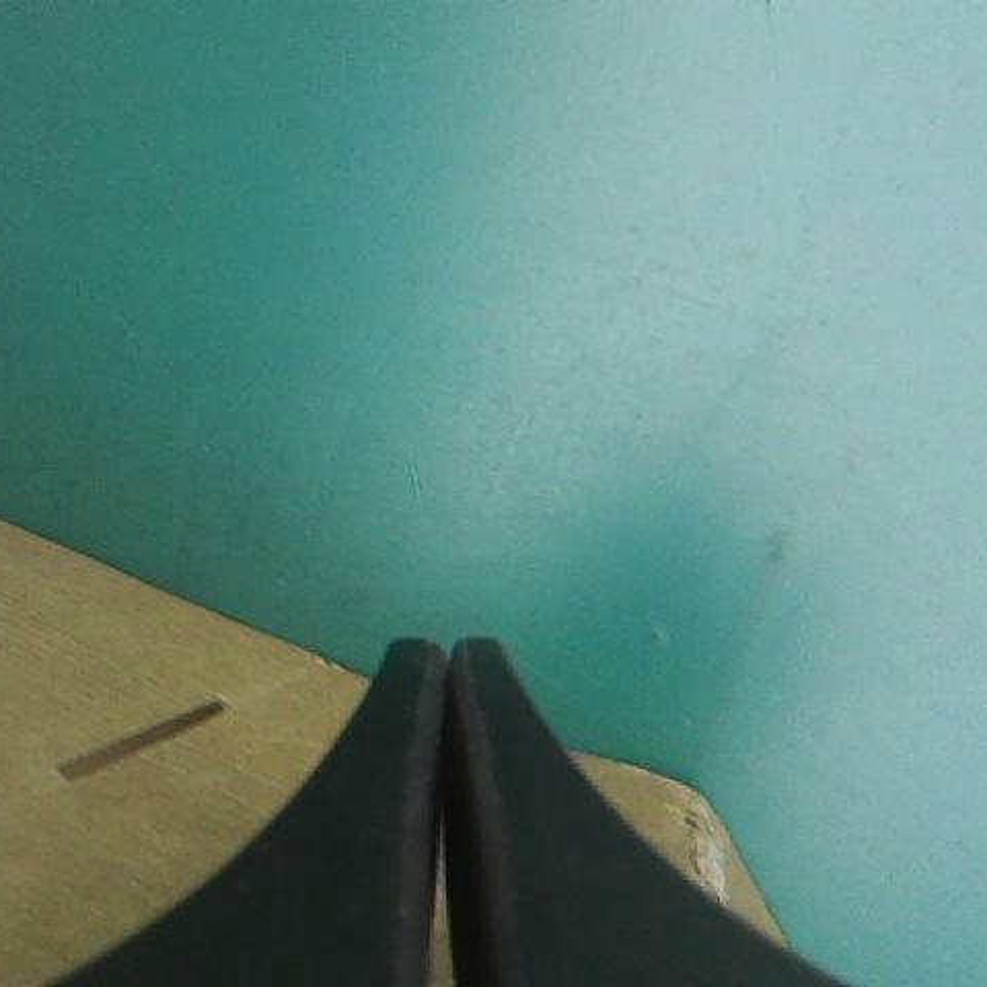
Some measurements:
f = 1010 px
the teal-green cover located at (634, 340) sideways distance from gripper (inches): right 2
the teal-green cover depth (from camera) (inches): 11
